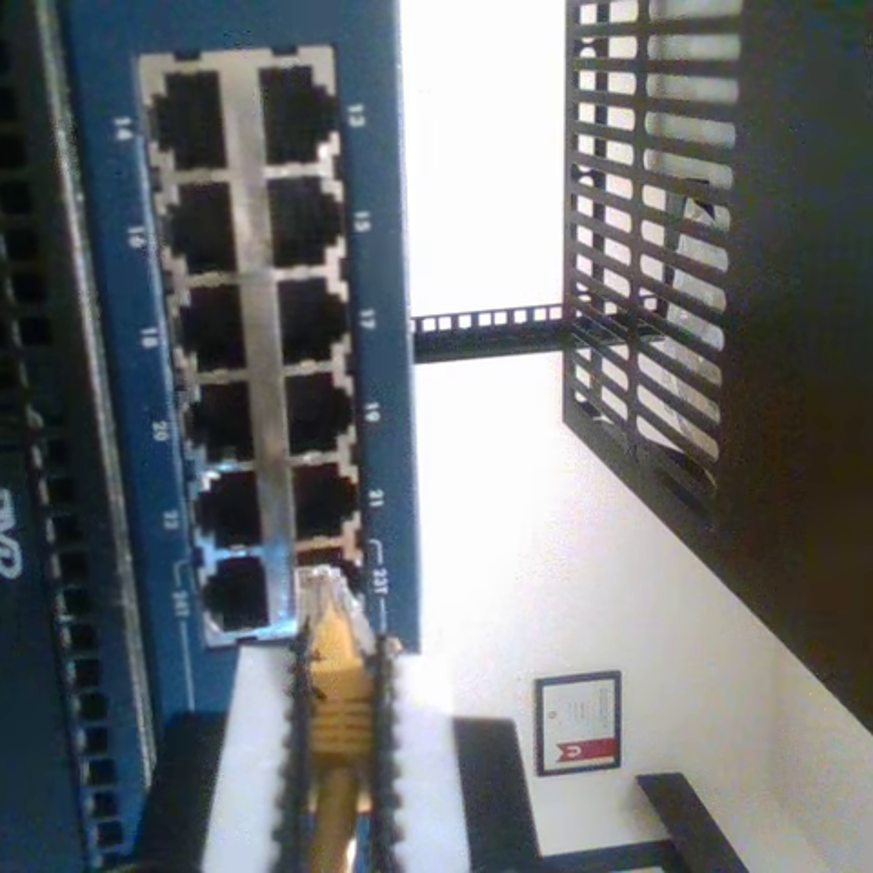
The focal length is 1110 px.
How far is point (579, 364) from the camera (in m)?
0.573
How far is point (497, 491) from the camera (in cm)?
261.2
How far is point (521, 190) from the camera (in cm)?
204.0
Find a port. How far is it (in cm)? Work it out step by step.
Location: (297, 108)
Opposite edges: (296, 68), (302, 162)
Size in pixels = sqrt((302 - 296)^2 + (162 - 68)^2) = 94 px
True size: about 1.2 cm
Distance = focal length * true size / size in pixels = 1110 * 1.2 / 94 = 14.2 cm
